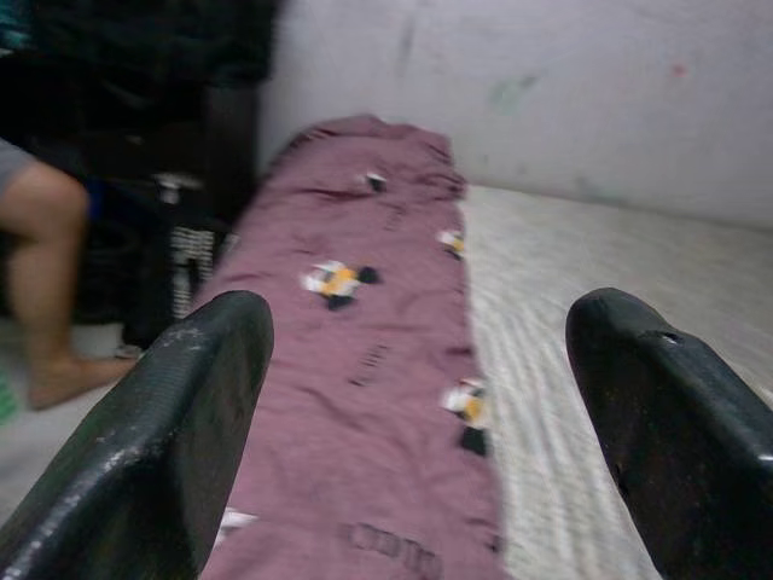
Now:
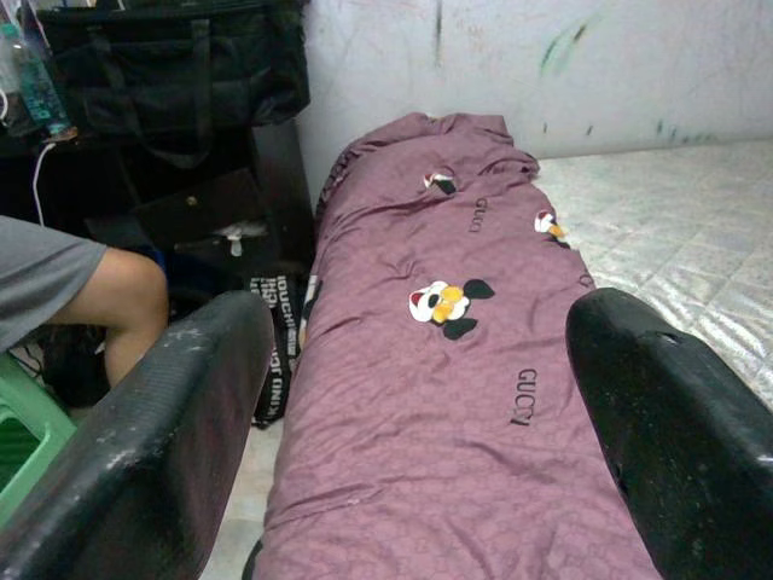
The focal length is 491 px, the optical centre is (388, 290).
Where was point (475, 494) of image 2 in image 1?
[295, 427]
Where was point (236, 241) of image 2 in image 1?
[173, 189]
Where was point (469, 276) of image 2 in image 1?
[365, 263]
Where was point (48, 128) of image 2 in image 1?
[8, 34]
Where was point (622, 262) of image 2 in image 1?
[503, 284]
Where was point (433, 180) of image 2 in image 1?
[367, 177]
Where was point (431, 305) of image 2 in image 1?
[326, 280]
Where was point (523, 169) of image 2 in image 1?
[452, 188]
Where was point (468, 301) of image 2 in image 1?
[357, 283]
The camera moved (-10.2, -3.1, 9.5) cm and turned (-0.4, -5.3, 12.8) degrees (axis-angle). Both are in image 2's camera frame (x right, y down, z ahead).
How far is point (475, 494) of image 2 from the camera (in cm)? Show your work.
Same point in image 1: (295, 427)
Lens distortion: small
With the camera's turn undone = (295, 427) rotated by (0.4, 5.3, -12.8) degrees = (373, 434)
Parallax in x = 373 - 475 = -102 px
Pixels from centre = 373 - 388 = -15 px
Depth = (focal length · move right - pixels from centre · move ahead) / parallax = (491 · (-10.2) - (-15) · 9.5) / (-102) = (-5008.2 - (-142.5)) / (-102) = -4865.7 / (-102) = 47.7 cm
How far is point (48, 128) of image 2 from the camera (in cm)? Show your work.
Same point in image 1: (8, 34)
Lens distortion: small
With the camera's turn undone = (8, 34) rotated by (0.4, 5.3, -12.8) degrees = (32, 127)
Parallax in x = 32 - 48 = -16 px
Pixels from centre = 32 - 388 = -356 px
Depth = (focal length · move right - pixels from centre · move ahead) / parallax = (491 · (-10.2) - (-356) · 9.5) / (-16) = (-5008.2 - (-3382)) / (-16) = -1626.2 / (-16) = 101.6 cm
